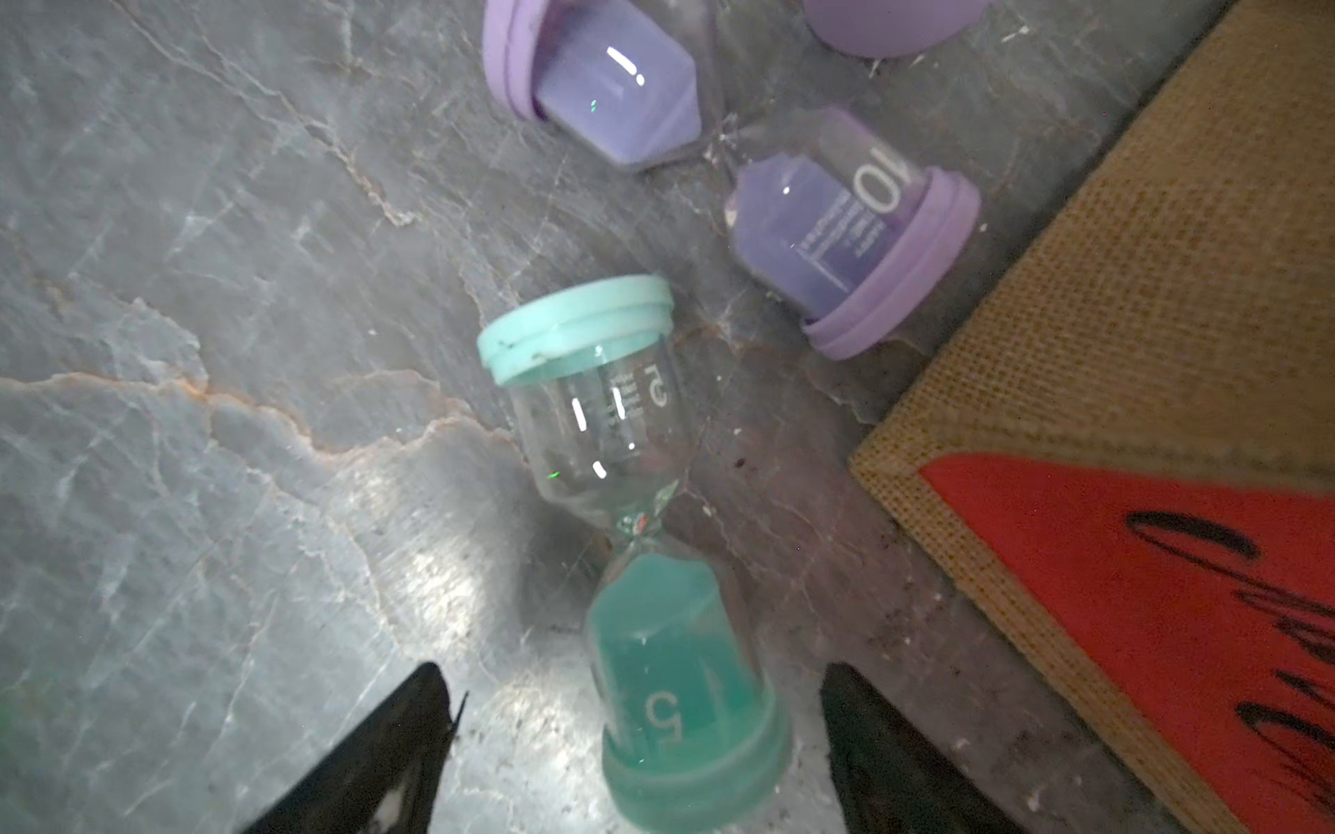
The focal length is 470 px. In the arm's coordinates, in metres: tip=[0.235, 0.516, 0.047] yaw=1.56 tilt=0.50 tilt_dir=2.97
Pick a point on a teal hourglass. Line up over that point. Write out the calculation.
Teal hourglass: at (673, 680)
Spot straight below the gripper: (649, 684)
Error right in the image ≈ 0.005 m
Error up in the image ≈ 0.001 m
Image right, in the arm's axes = (cos(yaw), sin(yaw)) = (cos(1.56), sin(1.56)) = (0.011, 1.000)
Image up, in the arm's axes = (-sin(yaw), cos(yaw)) = (-1.000, 0.011)
Move = error right × image right + error up × image up = 0.005 × (0.011, 1.000) + 0.001 × (-1.000, 0.011) = (-0.001, 0.005) m
New position = tip + move = (0.235, 0.516) + (-0.001, 0.005) = (0.234, 0.521) m
Length of the move = √((-0.001)² + 0.005²) = 0.005 m
Lined up to begin with (within 0.02 m)? 0.005 < 0.02, so yes
